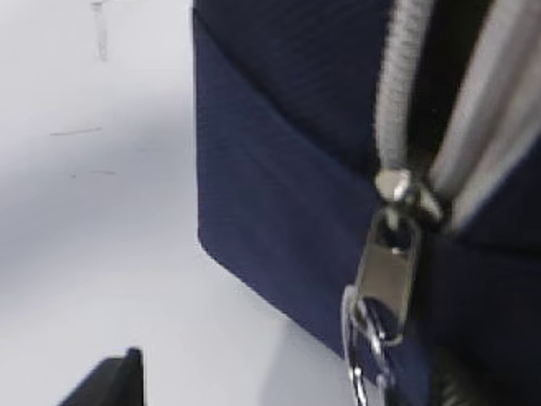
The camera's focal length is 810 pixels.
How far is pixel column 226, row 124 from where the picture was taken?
13.8 cm

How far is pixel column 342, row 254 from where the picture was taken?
13.2 cm

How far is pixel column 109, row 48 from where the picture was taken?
27.5 cm

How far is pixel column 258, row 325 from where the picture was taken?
21.1 cm

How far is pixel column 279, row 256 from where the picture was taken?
15.9 cm

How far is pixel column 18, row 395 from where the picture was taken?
20.7 cm

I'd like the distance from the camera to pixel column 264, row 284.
18.4 cm

